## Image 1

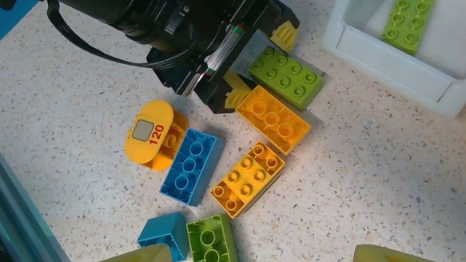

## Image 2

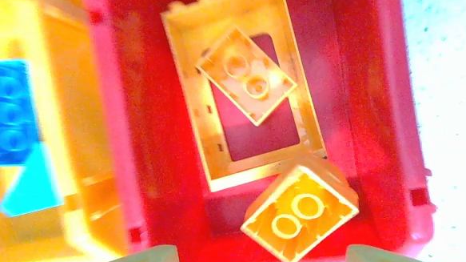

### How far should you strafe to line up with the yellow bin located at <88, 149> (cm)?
left: 7.8 cm

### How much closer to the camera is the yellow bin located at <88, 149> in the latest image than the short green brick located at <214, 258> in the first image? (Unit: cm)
11.3 cm

